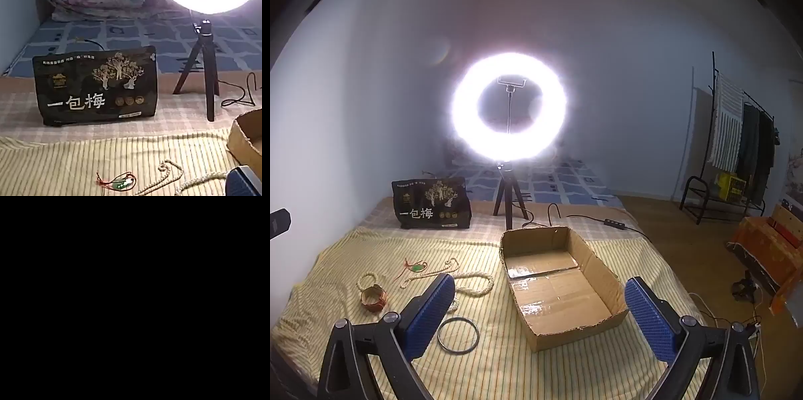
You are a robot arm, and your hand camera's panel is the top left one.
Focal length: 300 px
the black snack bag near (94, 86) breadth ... 0.145 m
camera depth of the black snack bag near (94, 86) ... 0.571 m
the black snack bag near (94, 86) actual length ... 0.239 m
